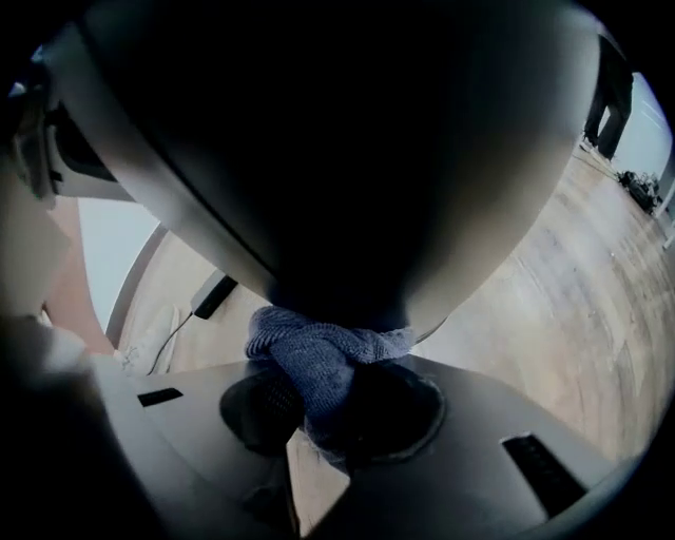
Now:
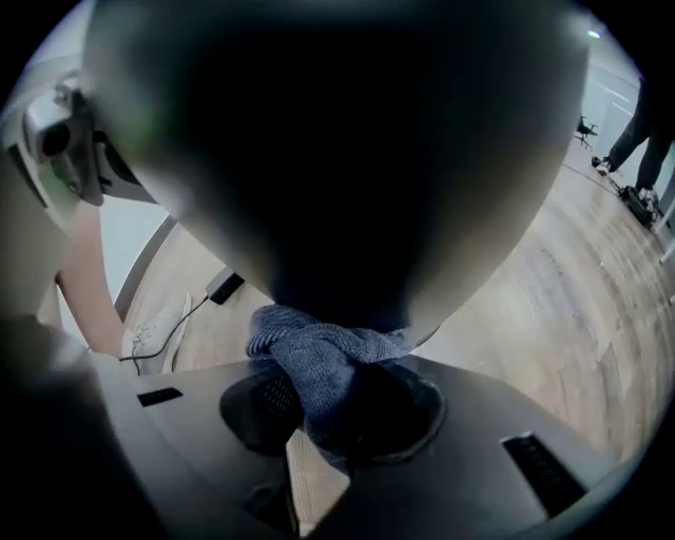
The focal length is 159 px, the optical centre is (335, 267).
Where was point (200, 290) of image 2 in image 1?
[186, 304]
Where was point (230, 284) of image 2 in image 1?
[215, 296]
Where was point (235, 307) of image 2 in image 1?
[222, 321]
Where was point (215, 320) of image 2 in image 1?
[202, 335]
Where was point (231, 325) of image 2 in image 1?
[218, 340]
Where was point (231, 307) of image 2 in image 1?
[218, 321]
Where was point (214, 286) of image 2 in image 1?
[198, 300]
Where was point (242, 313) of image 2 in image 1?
[228, 327]
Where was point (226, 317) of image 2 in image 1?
[213, 332]
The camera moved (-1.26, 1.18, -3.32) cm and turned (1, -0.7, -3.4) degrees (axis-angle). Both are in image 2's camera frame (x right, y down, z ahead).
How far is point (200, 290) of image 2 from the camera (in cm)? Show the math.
In image 1: (186, 304)
Lens distortion: too large to triangulate
Depth ~ 33.9 cm
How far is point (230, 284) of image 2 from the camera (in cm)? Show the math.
In image 1: (215, 296)
Lens distortion: too large to triangulate
Depth ~ 29.0 cm
